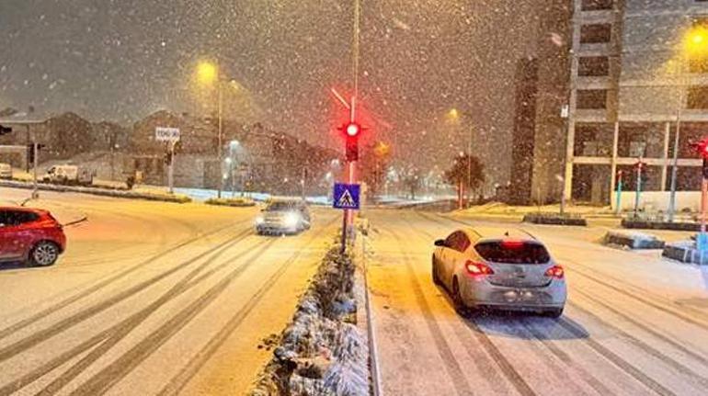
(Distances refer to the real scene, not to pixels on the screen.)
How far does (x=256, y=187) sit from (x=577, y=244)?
57.5 meters

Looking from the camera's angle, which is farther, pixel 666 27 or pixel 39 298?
pixel 666 27

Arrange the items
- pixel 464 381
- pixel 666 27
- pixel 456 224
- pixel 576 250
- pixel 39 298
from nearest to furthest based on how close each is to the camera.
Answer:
1. pixel 464 381
2. pixel 39 298
3. pixel 576 250
4. pixel 456 224
5. pixel 666 27

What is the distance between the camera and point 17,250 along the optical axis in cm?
1586

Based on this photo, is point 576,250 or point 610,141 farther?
point 610,141

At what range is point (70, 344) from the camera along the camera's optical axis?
902cm

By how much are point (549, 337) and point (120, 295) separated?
26.5 ft

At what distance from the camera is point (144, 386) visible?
7391 millimetres

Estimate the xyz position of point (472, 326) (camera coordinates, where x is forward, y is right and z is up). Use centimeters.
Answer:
(1077, 199, -217)

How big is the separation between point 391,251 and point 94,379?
15.0m

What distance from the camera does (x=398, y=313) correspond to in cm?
1161

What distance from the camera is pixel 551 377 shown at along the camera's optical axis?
8.13 m

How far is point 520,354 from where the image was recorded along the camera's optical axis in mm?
9180

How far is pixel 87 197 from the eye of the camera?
49250 millimetres

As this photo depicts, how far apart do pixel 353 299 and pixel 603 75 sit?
5351 cm

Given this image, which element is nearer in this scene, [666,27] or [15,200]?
[15,200]

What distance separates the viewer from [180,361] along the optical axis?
8.36 m

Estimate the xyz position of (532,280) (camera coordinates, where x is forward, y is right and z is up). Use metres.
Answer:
(11.04, 3.09, -1.43)

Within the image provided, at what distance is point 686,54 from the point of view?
175 ft

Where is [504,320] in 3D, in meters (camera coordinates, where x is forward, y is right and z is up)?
(11.38, 2.68, -2.18)

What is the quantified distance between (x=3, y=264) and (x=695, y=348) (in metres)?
15.8

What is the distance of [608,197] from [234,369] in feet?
183

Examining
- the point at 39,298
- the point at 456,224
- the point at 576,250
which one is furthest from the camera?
the point at 456,224
